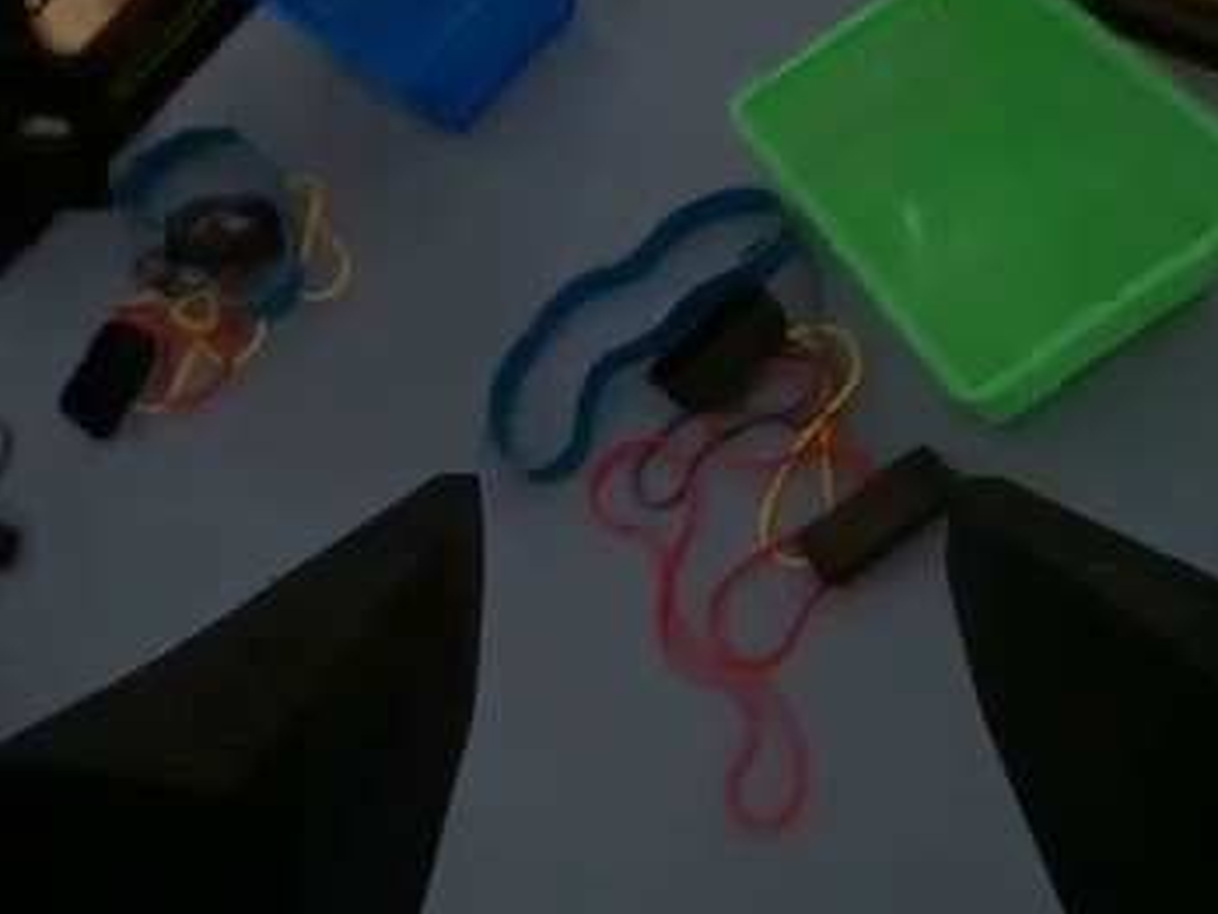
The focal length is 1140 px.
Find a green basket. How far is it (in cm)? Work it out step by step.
Pixel: (1020, 180)
Edges: (863, 281), (1138, 53)
Size in pixels = √((1138 - 863)² + (281 - 53)²) = 357 px
Actual size ≈ 11.9 cm
Depth = focal length · actual size / size in pixels = 1140 · 11.9 / 357 = 38.0 cm
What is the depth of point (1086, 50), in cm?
37.6
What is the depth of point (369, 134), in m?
0.57
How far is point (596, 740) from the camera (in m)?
0.38
